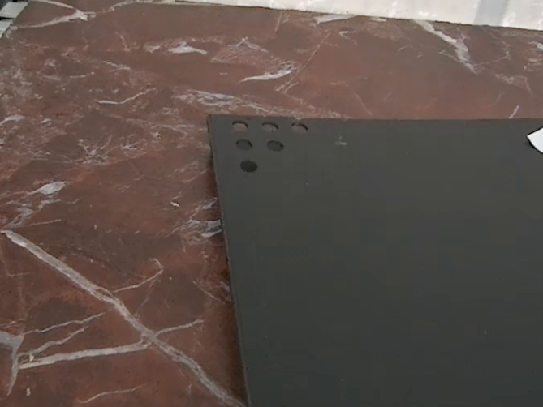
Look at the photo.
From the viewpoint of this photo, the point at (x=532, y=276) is 25.0 centimetres away.
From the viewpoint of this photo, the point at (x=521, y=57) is 37.8 centimetres away.
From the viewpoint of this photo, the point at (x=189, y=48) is 35.8 centimetres away.
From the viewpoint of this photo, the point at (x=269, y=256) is 24.0 centimetres away.
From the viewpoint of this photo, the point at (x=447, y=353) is 21.7 centimetres away.
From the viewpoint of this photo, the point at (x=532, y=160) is 30.6 centimetres away.
